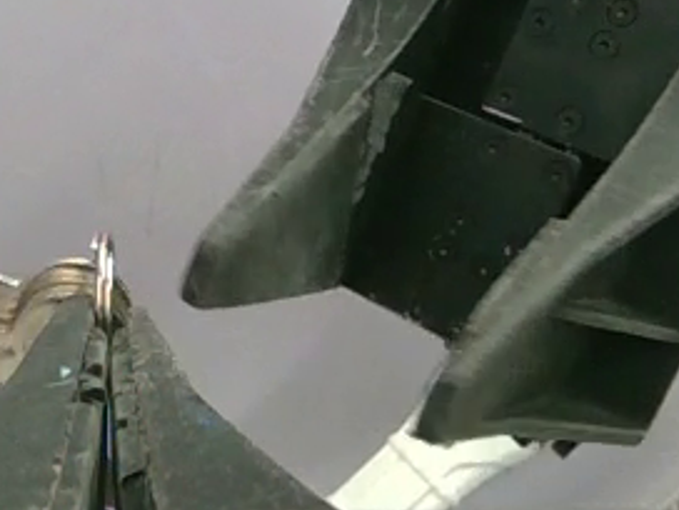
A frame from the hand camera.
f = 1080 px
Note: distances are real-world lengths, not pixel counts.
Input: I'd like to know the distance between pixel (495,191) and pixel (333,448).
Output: 67.3 cm
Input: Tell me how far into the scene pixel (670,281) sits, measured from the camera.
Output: 23.2 cm
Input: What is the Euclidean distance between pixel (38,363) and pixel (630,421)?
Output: 15.4 cm
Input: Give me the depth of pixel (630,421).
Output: 23.5 cm
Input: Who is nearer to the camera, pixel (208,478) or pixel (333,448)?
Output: Pixel (208,478)
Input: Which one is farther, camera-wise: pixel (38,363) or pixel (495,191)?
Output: Pixel (495,191)
